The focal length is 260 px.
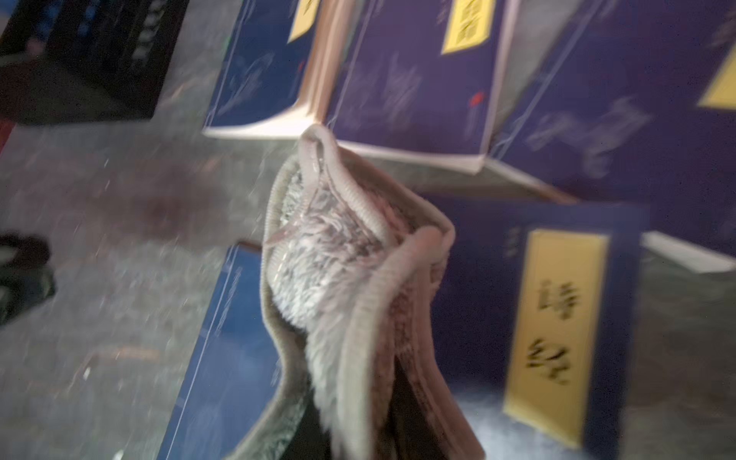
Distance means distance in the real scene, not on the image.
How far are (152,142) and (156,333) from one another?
202mm

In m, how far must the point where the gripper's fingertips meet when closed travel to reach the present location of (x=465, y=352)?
0.084

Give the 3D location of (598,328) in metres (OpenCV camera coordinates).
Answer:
(0.114, 0.046, 0.124)

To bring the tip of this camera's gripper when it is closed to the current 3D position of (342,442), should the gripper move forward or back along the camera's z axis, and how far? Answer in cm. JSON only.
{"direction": "back", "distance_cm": 4.0}

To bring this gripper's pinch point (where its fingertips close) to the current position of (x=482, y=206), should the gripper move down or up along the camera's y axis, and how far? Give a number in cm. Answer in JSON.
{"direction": "up", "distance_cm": 6.3}

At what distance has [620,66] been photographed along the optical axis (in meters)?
0.168

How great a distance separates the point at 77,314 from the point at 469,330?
1.254 ft

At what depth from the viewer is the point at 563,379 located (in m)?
0.128

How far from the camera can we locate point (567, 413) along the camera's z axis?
0.126 meters

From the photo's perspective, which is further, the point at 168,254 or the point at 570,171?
the point at 168,254

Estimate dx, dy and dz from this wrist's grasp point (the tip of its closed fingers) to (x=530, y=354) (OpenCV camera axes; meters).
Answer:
(0.088, 0.012, 0.042)

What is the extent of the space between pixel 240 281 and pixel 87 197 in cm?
25.9

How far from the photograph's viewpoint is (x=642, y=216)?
0.411 ft

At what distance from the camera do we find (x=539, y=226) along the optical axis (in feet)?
0.474

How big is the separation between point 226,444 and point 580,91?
13.35 inches

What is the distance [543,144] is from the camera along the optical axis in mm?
172

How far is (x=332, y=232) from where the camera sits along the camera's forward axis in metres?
0.086

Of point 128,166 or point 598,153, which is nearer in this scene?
point 598,153

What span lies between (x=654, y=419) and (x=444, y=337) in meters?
0.112

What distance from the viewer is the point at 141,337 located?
241 millimetres

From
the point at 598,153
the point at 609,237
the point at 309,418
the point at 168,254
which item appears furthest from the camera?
the point at 168,254

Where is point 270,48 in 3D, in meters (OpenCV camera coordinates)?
(-0.092, -0.164, 0.255)

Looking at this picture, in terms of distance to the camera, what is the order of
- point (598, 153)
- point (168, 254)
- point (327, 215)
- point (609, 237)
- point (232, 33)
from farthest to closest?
point (232, 33)
point (168, 254)
point (598, 153)
point (609, 237)
point (327, 215)

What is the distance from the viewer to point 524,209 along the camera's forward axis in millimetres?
150

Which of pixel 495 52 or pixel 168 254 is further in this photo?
pixel 168 254

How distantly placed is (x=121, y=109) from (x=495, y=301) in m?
0.437

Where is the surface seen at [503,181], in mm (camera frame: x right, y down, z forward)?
(100, -30, 182)
